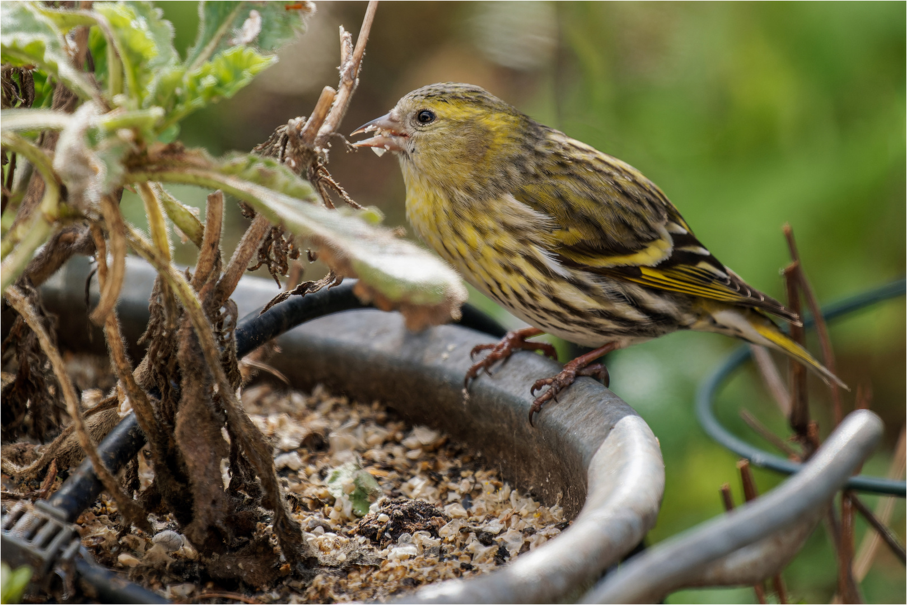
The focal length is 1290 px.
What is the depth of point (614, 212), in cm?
28.1
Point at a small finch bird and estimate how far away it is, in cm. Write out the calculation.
Pixel: (560, 235)
Edges: (371, 122), (842, 384)
Span in pixels = sqrt((842 - 371)^2 + (384 - 122)^2) = 539 px
True span: about 11.8 cm
Distance from the camera = focal length * true span / span in pixels = 1290 * 11.8 / 539 = 28.2 cm
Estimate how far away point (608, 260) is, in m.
0.278
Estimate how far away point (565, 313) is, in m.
0.273
